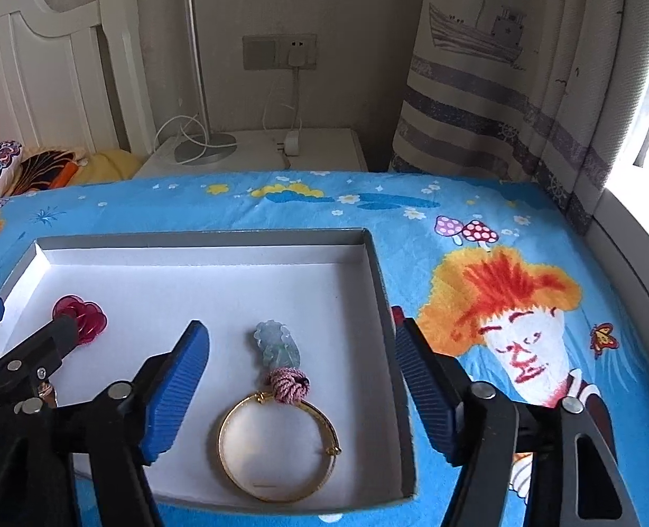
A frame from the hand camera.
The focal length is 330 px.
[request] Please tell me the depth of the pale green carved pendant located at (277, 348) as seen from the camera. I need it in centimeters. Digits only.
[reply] 17.4
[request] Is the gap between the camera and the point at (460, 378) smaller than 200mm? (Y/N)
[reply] Y
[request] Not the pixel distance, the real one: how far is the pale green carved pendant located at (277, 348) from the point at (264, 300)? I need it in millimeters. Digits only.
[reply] 48
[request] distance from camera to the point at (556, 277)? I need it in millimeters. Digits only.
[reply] 238
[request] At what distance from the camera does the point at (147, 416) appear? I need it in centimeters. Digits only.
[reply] 6.5
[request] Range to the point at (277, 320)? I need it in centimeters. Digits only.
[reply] 20.4
